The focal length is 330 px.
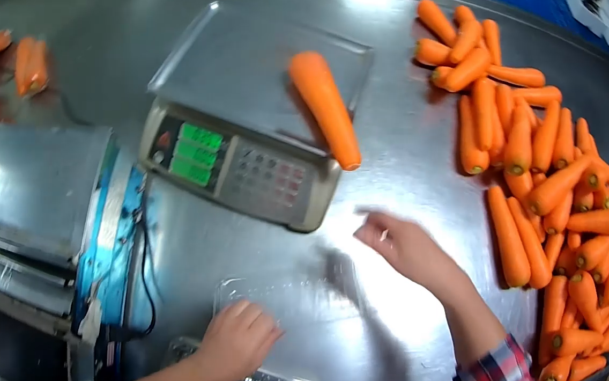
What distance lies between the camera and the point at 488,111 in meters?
0.579

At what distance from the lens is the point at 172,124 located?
0.505 metres

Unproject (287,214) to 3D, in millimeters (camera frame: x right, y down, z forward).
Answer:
(-26, 38, 515)

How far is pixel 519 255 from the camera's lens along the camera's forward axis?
511 mm

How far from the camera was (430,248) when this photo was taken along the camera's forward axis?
34.2cm

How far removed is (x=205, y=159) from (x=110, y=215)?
180mm

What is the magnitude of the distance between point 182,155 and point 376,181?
1.105ft

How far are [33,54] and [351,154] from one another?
0.762 metres

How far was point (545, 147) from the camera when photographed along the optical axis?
1.772 feet

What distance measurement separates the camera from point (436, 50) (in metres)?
0.636

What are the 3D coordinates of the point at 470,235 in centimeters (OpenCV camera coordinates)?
(30.8, 8.9, 55.8)

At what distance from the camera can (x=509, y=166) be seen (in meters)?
0.554

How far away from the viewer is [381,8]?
28.36 inches

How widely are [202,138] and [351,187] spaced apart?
0.265 metres

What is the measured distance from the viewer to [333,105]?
43.7cm

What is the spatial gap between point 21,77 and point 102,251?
520mm

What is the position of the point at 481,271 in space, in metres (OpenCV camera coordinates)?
(0.330, 0.157, 0.540)
